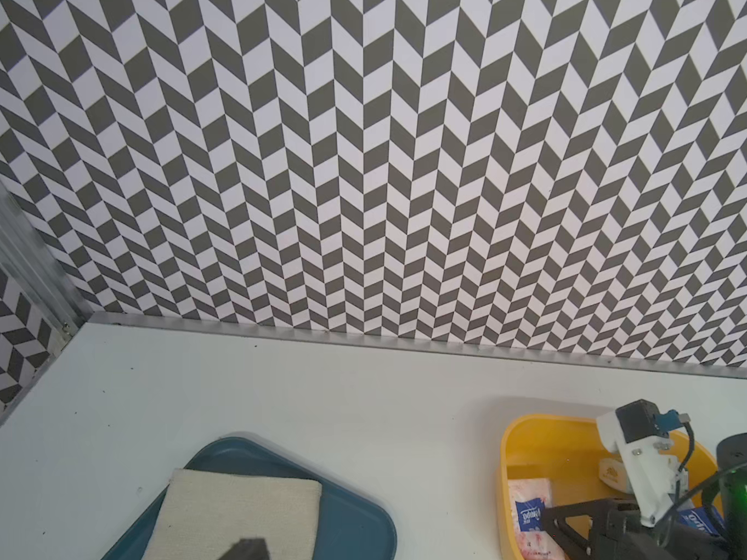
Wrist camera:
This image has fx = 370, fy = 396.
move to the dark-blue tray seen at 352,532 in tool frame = left: 0.06 m, down: 0.24 m and forward: 0.18 m
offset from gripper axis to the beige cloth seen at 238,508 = left: 0.17 m and down: 0.21 m
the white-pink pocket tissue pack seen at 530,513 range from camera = 0.37 m
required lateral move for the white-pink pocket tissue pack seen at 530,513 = right
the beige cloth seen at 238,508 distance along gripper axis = 0.18 m
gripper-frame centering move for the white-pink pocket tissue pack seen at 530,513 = right: 0.11 m and down: 0.24 m
